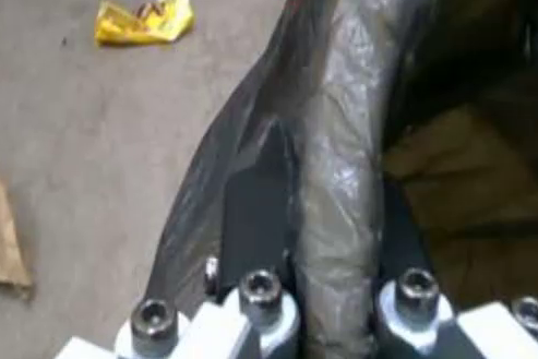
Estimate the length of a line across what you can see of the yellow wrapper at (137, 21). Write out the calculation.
Actual size ≈ 18.3 cm
Edge pixels: (95, 28), (194, 13)
Size in the image = √((194 − 95)² + (28 − 13)²) = 100 px
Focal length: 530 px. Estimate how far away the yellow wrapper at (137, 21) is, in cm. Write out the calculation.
Distance = focal length × actual size / size in the image = 530 × 18.3 / 100 = 97.0 cm
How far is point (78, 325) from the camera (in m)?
0.605
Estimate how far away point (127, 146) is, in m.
0.799
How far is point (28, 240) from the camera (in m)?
0.668
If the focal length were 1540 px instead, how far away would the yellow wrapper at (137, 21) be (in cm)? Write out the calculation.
Distance = focal length × actual size / size in the image = 1540 × 18.3 / 100 = 281.8 cm
